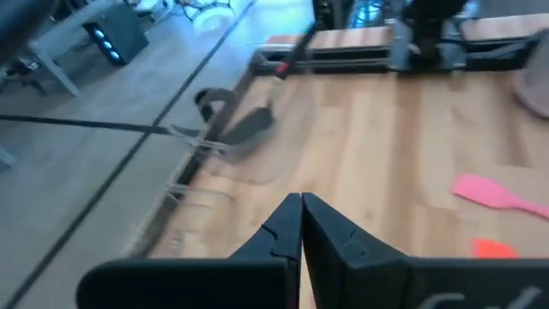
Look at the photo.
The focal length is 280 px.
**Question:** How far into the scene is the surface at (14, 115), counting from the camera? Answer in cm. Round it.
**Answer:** Approximately 323 centimetres.

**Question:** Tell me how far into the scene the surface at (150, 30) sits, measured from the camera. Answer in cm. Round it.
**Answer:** 405 centimetres.

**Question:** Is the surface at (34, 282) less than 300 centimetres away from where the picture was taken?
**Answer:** Yes

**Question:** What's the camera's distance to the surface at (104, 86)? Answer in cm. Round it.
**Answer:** It's roughly 315 centimetres from the lens.

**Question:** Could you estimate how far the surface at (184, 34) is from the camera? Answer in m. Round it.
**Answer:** It's roughly 3.59 metres from the lens.

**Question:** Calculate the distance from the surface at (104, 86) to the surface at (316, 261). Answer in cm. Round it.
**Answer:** Approximately 375 centimetres.

